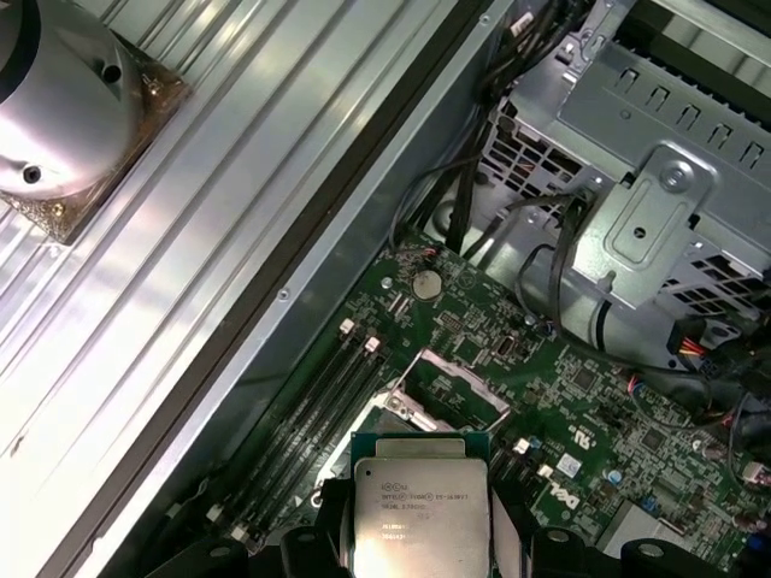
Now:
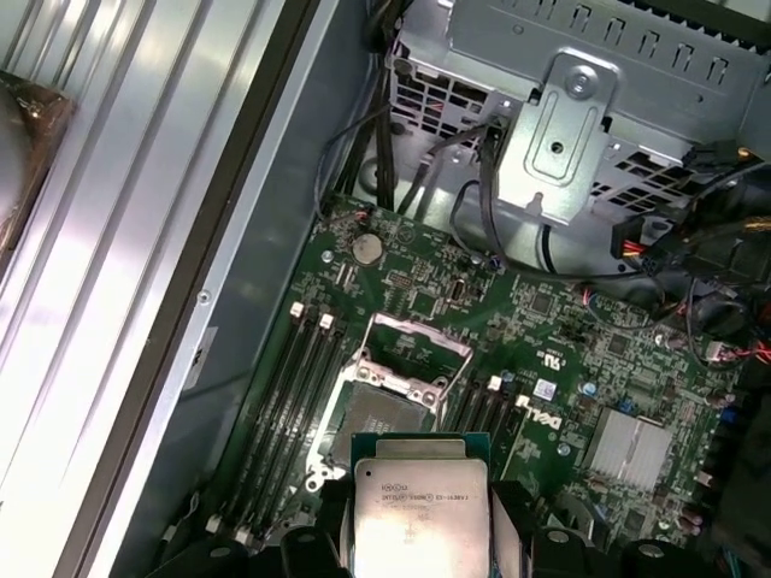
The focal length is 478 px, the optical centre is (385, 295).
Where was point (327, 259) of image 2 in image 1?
[385, 285]
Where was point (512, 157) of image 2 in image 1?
[594, 231]
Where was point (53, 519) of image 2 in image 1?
[65, 467]
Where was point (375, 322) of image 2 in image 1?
[422, 356]
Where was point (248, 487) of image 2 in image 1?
[255, 485]
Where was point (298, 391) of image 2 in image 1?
[326, 405]
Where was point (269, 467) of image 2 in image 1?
[280, 472]
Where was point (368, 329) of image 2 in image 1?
[413, 362]
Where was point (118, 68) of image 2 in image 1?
[236, 67]
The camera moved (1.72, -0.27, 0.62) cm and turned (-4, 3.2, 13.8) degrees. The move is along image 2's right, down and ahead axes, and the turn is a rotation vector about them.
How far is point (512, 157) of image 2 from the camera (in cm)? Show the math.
Same point in image 1: (594, 231)
Lens distortion: small
Without the rotation = (594, 231) rotated by (4, -3.2, -13.8) degrees = (541, 154)
Disparity in x = 541 - 512 = 29 px
Pixels from centre = 541 - 385 = 156 px
Depth = (focal length * move right - pixels from centre * move ahead) / disparity = (478 * 1.72 - 156 * 0.62) / 29 = (822.16 - 96.72) / 29 = 725.44 / 29 = 25.0 cm
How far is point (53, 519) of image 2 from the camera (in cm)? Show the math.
Same point in image 1: (65, 467)
Lens distortion: small
Without the rotation = (65, 467) rotated by (4, -3.2, -13.8) degrees = (83, 510)
Disparity in x = 83 - 53 = 30 px
Pixels from centre = 83 - 385 = -302 px
Depth = (focal length * move right - pixels from centre * move ahead) / disparity = (478 * 1.72 - (-302) * 0.62) / 30 = (822.16 - (-187.24)) / 30 = 1009.4 / 30 = 33.6 cm
